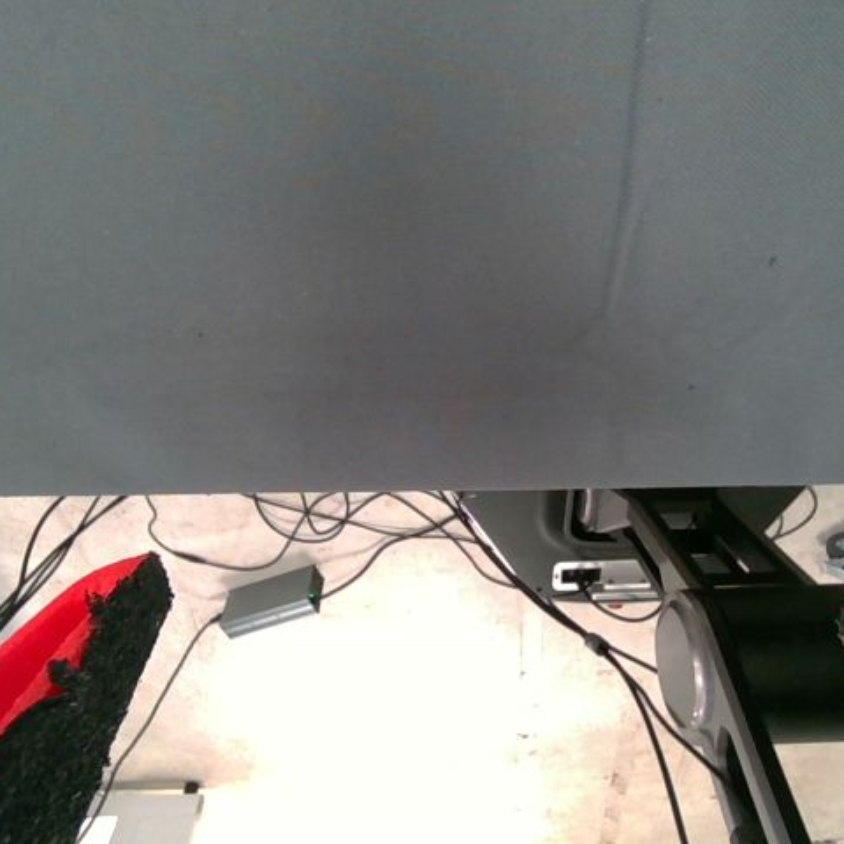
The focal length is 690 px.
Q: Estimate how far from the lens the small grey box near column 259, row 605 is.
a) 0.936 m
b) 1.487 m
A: b) 1.487 m
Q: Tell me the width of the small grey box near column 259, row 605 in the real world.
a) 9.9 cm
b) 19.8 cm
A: a) 9.9 cm
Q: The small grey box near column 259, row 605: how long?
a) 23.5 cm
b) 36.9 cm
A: a) 23.5 cm
